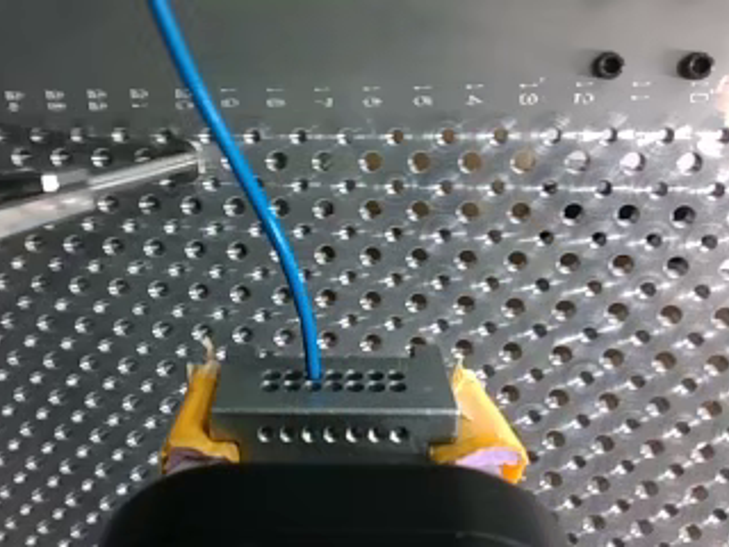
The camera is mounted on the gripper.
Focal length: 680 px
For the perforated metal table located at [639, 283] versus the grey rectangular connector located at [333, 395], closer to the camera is the grey rectangular connector.
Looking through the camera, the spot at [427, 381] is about 11.8 cm away.
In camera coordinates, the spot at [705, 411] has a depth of 29.4 cm.
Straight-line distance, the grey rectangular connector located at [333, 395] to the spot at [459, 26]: 19.3 cm.
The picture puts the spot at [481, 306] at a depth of 29.4 cm.
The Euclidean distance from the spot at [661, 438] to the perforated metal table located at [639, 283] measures 7.0 cm.
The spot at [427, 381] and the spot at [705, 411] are 22.3 cm apart.
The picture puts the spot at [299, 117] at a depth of 28.3 cm.
